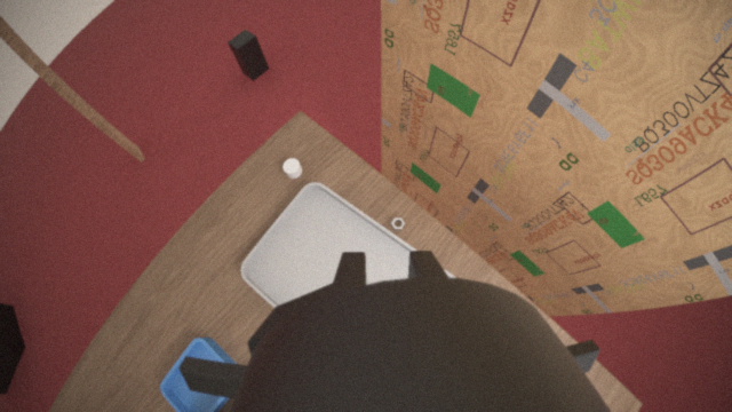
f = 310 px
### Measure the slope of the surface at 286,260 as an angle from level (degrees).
0°

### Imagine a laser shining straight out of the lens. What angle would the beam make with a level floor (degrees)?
71°

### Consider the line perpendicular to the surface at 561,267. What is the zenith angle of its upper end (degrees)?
90°

